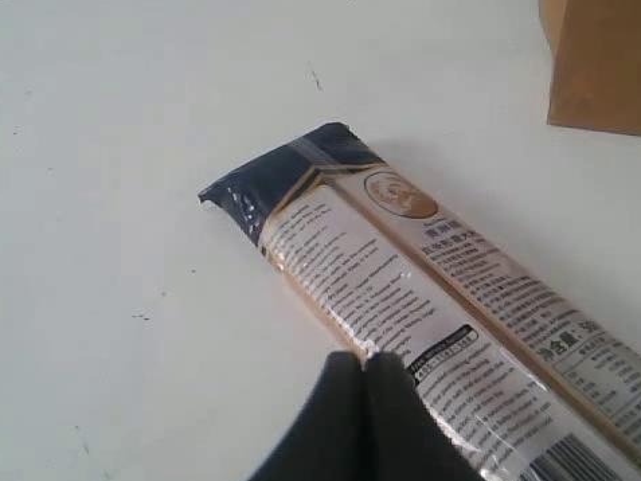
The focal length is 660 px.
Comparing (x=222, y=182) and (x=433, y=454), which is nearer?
(x=433, y=454)

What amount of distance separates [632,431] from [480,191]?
17.3 cm

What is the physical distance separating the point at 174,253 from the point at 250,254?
42 mm

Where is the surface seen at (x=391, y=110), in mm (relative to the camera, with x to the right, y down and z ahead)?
(48, -88, 444)

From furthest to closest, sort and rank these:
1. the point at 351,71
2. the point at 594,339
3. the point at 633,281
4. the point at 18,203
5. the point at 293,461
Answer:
the point at 351,71
the point at 18,203
the point at 633,281
the point at 594,339
the point at 293,461

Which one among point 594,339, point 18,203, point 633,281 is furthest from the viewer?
point 18,203

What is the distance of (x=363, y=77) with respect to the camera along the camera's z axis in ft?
1.585

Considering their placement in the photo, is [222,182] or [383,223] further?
[222,182]

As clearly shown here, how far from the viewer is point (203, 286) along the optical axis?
337 millimetres

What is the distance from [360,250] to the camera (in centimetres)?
30.6

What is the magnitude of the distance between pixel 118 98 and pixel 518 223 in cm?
30.6

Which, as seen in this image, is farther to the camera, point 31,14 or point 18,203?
point 31,14

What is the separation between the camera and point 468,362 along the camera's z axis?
25.3cm

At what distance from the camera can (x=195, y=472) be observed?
26.2 cm

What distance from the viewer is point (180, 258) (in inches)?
13.96

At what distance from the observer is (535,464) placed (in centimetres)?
21.9

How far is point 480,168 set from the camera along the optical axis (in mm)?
386

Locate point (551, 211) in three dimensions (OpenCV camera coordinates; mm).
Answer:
(124, -16, 350)

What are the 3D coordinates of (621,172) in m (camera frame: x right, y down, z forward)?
(0.170, -0.038, 0.367)

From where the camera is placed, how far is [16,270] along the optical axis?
0.362 meters

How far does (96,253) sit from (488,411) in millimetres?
229

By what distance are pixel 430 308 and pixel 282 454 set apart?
19.8cm

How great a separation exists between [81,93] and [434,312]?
13.84 inches
